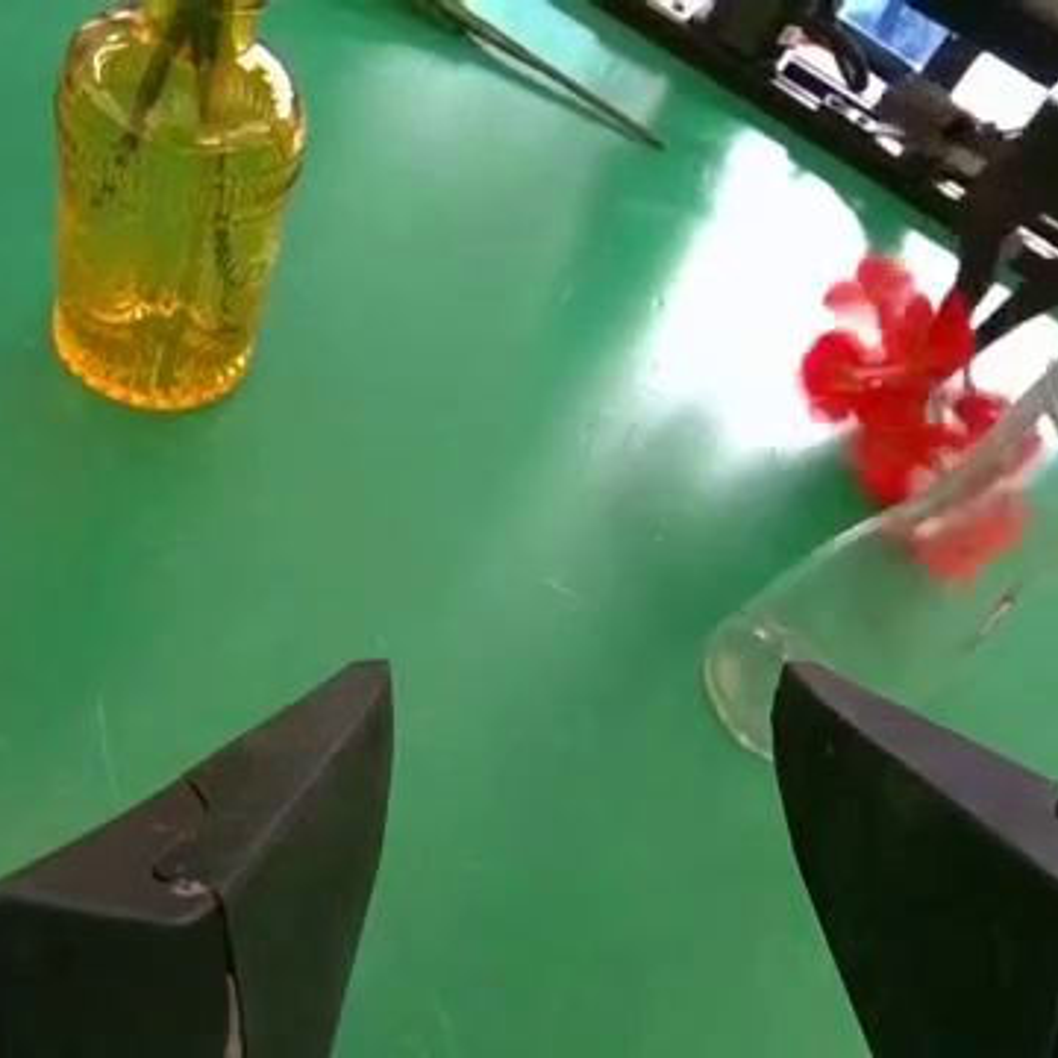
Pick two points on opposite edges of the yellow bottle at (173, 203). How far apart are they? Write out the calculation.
True span: about 6.3 cm
Edge pixels: (61, 202), (287, 205)
Span in pixels = sqrt((287 - 61)^2 + (205 - 202)^2) = 226 px
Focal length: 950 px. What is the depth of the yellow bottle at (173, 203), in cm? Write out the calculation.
Depth = focal length * true span / span in pixels = 950 * 6.3 / 226 = 26.5 cm
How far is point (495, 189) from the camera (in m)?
0.472
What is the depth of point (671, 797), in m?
0.311
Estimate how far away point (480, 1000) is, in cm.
25.2
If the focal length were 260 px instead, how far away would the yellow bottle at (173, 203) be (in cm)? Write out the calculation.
Depth = focal length * true span / span in pixels = 260 * 6.3 / 226 = 7.2 cm
